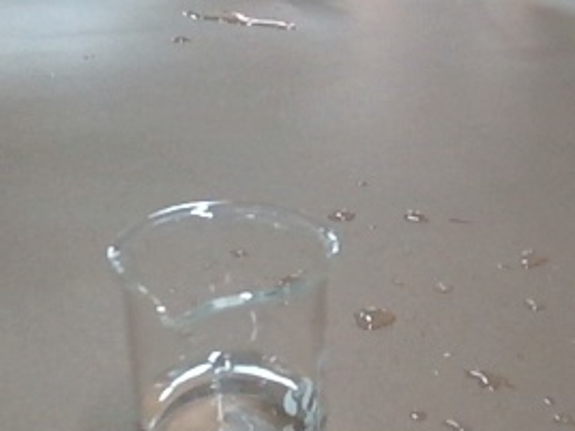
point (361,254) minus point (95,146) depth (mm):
-126
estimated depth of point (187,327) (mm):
204
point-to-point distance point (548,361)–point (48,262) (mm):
183
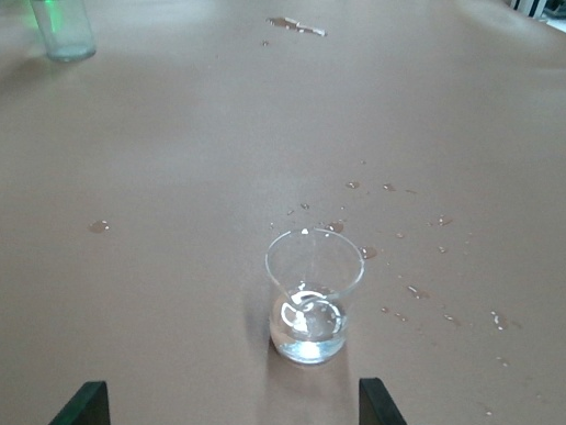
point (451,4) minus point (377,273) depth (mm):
594
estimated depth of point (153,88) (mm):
546
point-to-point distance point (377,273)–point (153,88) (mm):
399
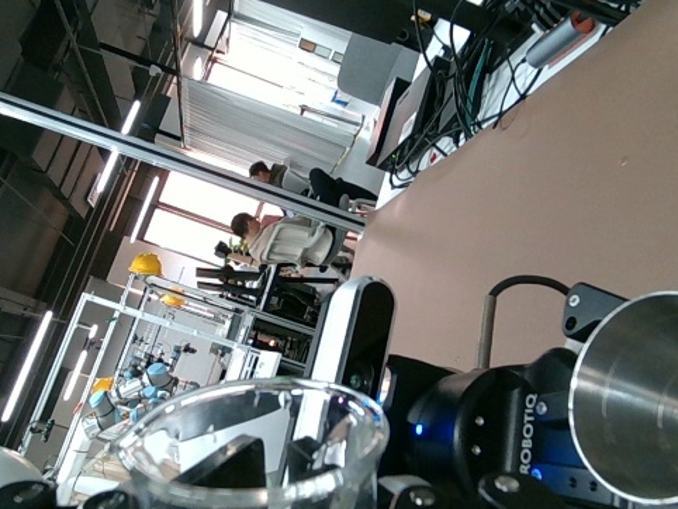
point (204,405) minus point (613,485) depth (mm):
-24
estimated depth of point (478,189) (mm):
784
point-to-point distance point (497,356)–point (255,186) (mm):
899
